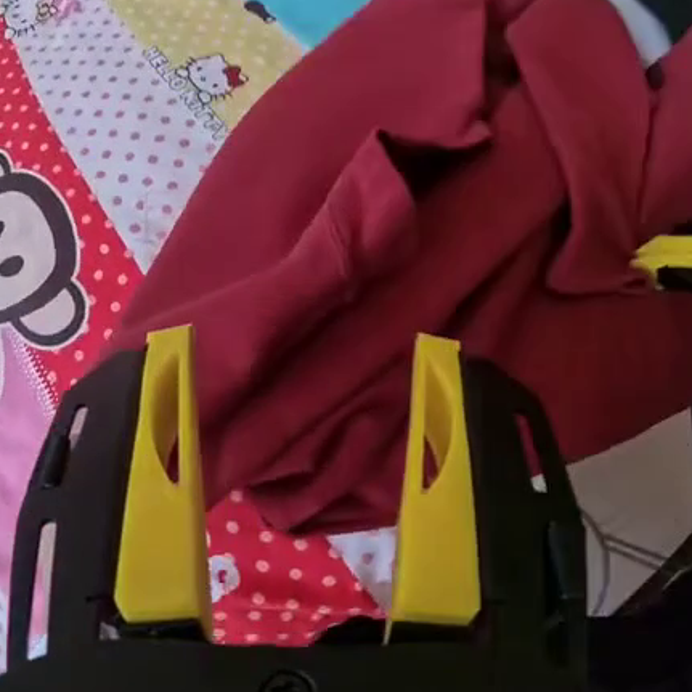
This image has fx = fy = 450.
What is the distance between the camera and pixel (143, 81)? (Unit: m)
roughly 0.364 metres

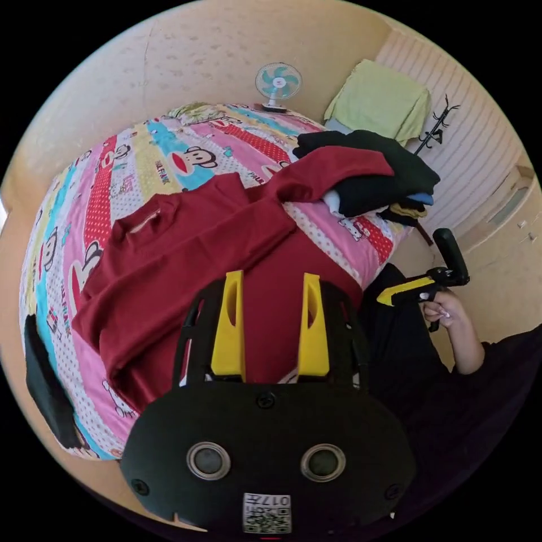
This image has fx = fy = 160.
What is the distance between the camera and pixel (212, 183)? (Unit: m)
roughly 0.378 metres

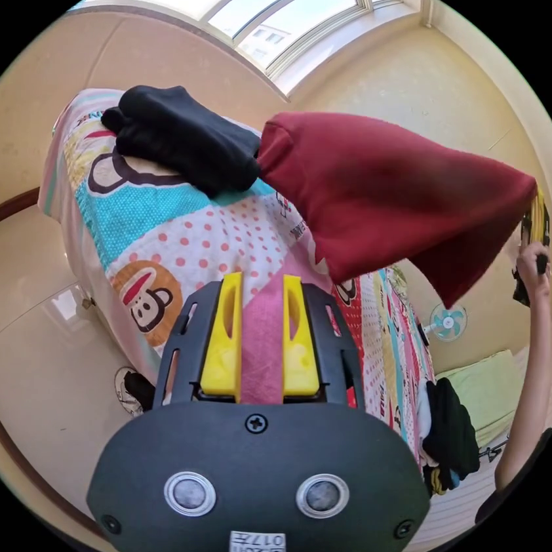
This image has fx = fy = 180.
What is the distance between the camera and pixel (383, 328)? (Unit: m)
roughly 0.541 metres

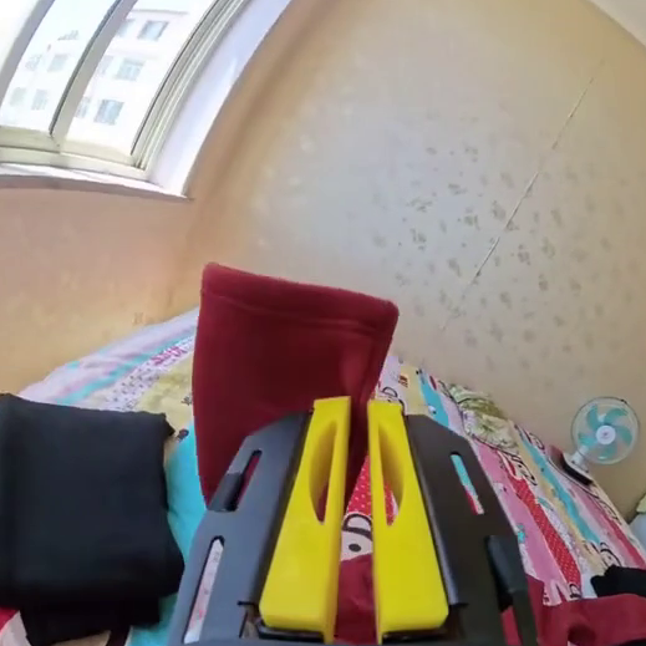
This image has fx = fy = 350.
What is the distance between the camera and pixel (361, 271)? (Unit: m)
roughly 1.846 metres

